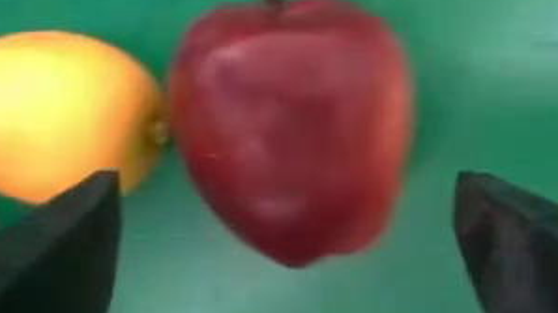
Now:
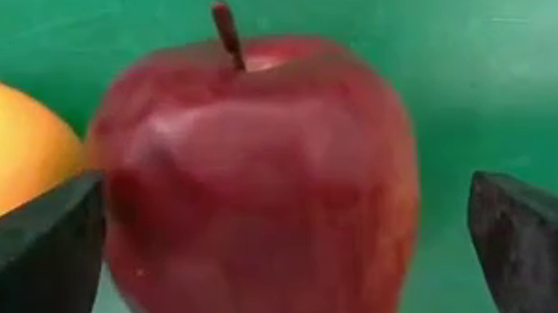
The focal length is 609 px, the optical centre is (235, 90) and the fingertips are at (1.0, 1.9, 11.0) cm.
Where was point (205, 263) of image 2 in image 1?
[260, 147]
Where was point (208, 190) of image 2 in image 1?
[263, 95]
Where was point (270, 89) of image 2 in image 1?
[307, 27]
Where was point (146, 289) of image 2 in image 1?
[214, 169]
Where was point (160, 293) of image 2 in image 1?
[228, 172]
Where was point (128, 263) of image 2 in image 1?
[202, 152]
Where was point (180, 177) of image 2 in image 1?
[238, 86]
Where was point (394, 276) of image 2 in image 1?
[392, 160]
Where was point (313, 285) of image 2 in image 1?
[331, 166]
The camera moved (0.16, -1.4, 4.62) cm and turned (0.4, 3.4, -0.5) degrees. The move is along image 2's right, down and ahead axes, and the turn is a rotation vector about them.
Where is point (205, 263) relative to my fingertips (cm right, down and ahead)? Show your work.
Match in image 1: (260, 147)
Lens distortion: small
Corrected for the turn = (260, 147) rotated by (-0.4, -3.4, 0.5) degrees = (223, 151)
Shift in y = 151 - 263 = -112 px
Pixels from centre = 151 - 90 = 61 px
Depth = (focal length * move down - pixels from centre * move ahead) / shift = (609 * (-1.4) - 61 * 4.62) / (-112) = (-852.6 - 281.82) / (-112) = -1134.42 / (-112) = 10.1 cm
Right of the camera = (x - centre x) * depth / focal length = (205 - 235) * 10.1 / 609 = -0.5 cm
Down from the camera = (y - centre y) * depth / focal length = (263 - 90) * 10.1 / 609 = 2.9 cm
From the fingertips = (right, down, depth) - fingertips = (-0.5, 2.9, 10.1) - (1.0, 1.9, 11.0) = (-1.5, 1.0, -0.9) cm
If I closed now, would that point be between the fingertips? yes
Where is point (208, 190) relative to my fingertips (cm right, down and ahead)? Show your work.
Match in image 1: (263, 95)
Lens distortion: small
Corrected for the turn = (263, 95) rotated by (-0.4, -3.4, 0.5) degrees = (227, 99)
Shift in y = 99 - 190 = -91 px
Pixels from centre = 99 - 90 = 9 px
Depth = (focal length * move down - pixels from centre * move ahead) / shift = (609 * (-1.4) - 9 * 4.62) / (-91) = (-852.6 - 41.58) / (-91) = -894.18 / (-91) = 9.8 cm
Right of the camera = (x - centre x) * depth / focal length = (208 - 235) * 9.8 / 609 = -0.4 cm
Down from the camera = (y - centre y) * depth / focal length = (190 - 90) * 9.8 / 609 = 1.6 cm
From the fingertips = (right, down, depth) - fingertips = (-0.4, 1.6, 9.8) - (1.0, 1.9, 11.0) = (-1.4, -0.3, -1.2) cm
If I closed now, would that point be between the fingertips? yes
